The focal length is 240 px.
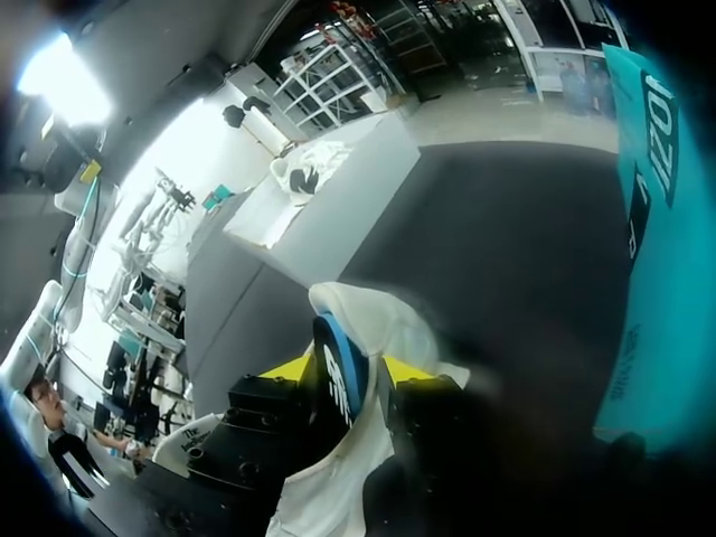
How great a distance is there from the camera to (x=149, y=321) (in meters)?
1.464

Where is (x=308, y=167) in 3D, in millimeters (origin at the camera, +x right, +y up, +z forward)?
(-83, 204, 427)

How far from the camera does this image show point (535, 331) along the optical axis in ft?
0.437

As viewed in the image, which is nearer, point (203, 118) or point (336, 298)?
point (336, 298)

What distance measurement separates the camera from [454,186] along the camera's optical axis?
27.1 cm

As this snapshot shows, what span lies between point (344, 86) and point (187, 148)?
3061 mm

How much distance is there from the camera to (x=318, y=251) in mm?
283

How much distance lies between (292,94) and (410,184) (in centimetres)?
510.0

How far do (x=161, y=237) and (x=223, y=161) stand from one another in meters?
2.013

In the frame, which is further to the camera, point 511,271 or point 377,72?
point 377,72

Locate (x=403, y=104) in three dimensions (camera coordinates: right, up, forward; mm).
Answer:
(716, 2260, 2567)

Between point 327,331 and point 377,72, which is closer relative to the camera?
point 327,331

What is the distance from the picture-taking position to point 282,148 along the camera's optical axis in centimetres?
430.6

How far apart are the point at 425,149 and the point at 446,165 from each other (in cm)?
8.5

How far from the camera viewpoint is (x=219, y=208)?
78.88 inches

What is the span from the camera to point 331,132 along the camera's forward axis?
1.397 ft

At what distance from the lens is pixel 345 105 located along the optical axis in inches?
137.85

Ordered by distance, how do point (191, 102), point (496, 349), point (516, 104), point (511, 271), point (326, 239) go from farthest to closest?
point (191, 102) → point (516, 104) → point (326, 239) → point (511, 271) → point (496, 349)

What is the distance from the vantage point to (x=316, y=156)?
0.408 m

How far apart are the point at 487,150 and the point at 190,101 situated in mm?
5196

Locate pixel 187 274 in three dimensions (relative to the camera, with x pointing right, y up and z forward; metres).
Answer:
(-1.051, -0.021, 1.265)

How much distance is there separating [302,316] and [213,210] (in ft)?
7.798

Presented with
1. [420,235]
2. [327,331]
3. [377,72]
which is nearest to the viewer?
[327,331]
